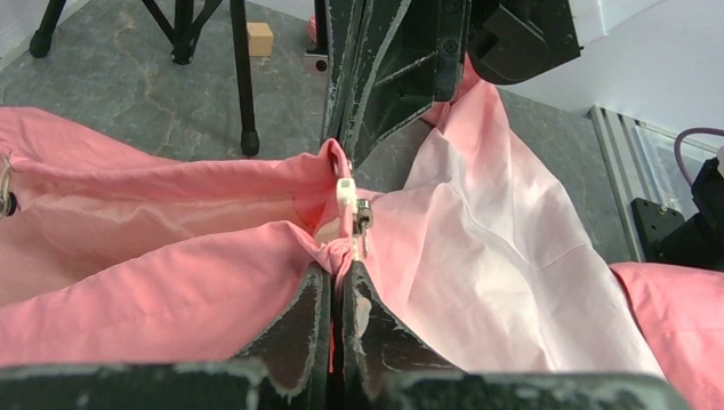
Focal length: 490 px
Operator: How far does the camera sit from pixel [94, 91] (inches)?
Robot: 19.6 in
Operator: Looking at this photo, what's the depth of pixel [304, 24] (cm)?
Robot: 70.2 cm
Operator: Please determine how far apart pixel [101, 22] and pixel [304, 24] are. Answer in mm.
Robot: 264 mm
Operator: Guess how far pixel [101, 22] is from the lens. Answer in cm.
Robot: 57.4 cm
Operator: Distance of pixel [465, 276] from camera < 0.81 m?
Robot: yep
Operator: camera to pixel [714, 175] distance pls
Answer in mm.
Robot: 486 mm
